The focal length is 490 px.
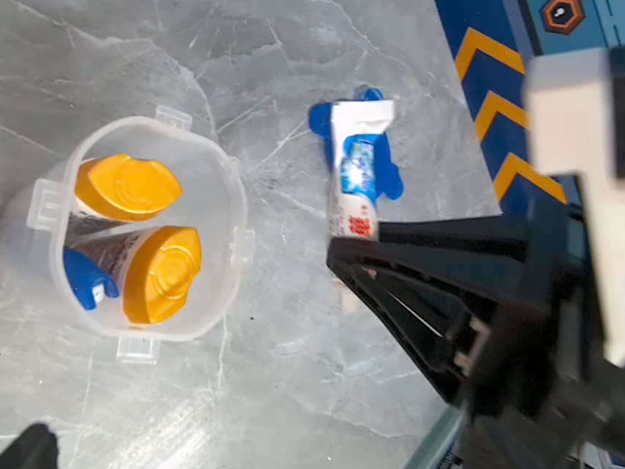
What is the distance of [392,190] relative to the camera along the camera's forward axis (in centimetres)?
49.0

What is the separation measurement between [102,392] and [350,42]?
1.167ft

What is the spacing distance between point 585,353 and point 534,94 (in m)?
0.08

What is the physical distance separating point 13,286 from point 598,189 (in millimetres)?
274

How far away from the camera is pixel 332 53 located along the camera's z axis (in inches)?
17.80

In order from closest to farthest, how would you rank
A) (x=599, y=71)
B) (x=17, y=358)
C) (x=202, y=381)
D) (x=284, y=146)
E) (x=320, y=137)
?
(x=599, y=71), (x=17, y=358), (x=202, y=381), (x=284, y=146), (x=320, y=137)

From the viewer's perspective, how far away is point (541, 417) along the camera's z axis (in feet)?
0.58

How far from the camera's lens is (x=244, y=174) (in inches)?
14.76

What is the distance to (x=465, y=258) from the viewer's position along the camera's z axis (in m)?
0.20

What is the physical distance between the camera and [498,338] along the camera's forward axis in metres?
0.19

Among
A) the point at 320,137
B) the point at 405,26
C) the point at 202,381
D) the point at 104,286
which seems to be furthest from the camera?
the point at 405,26

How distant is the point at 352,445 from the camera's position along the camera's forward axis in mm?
437

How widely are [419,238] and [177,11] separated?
24.5cm

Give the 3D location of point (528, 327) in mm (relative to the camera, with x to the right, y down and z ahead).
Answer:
(73, 28, 185)

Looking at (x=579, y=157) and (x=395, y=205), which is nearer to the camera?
(x=579, y=157)

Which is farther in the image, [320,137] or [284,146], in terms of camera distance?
[320,137]

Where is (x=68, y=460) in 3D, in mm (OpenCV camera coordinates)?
(-138, 117, 283)

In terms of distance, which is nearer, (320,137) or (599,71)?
(599,71)

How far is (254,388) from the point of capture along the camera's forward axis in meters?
0.37

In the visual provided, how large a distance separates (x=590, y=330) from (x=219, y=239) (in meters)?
0.14

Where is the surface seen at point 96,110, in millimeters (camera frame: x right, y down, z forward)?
(-139, -75, 299)

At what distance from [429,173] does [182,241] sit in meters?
0.39

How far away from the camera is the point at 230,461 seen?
35.5cm
